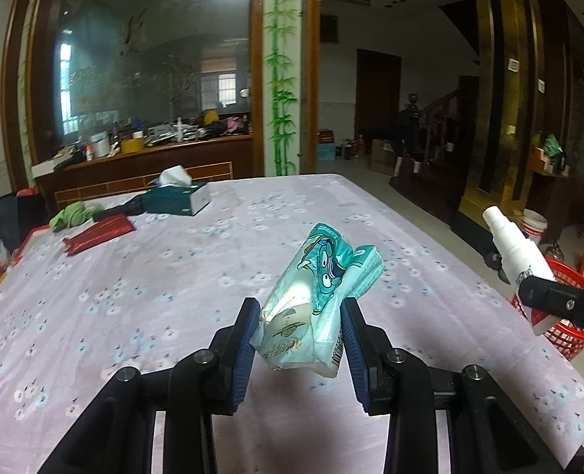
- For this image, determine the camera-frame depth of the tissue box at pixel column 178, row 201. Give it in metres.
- Maybe 0.553 metres.
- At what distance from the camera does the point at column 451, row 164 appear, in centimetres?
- Close to 270.8 centimetres.
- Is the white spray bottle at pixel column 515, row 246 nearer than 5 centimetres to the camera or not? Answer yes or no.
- No
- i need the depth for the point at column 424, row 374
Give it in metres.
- I'd estimate 0.066 metres.
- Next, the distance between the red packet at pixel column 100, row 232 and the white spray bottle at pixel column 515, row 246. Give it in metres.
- My estimate is 0.649 metres.
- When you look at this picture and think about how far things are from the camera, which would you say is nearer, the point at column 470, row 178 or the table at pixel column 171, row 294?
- the table at pixel column 171, row 294
